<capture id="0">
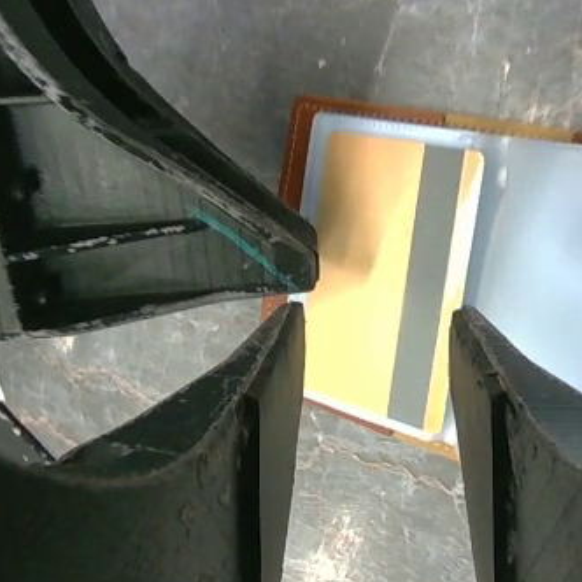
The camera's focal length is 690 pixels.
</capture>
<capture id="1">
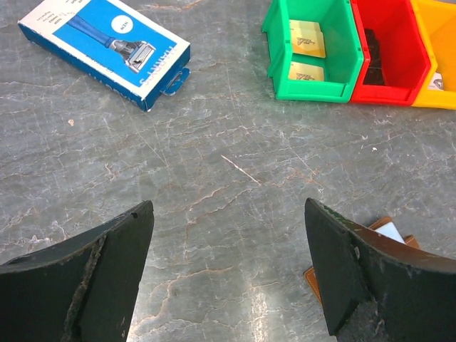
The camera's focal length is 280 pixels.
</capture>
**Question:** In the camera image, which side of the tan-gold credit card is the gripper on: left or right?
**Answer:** Left.

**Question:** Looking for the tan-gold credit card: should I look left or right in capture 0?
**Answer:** Right.

